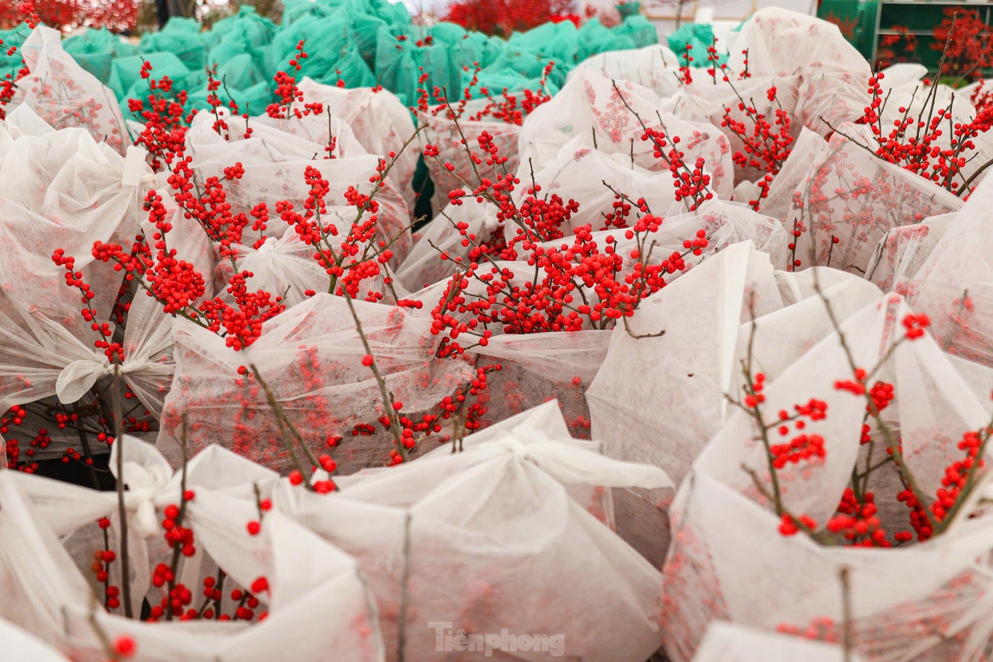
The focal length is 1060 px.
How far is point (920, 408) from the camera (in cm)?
75.3
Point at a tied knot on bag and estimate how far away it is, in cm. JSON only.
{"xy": [577, 460], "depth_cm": 73.9}
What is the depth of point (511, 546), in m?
0.697
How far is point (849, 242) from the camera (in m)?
1.093
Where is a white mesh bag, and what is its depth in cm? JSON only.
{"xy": [306, 382], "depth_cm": 89.4}
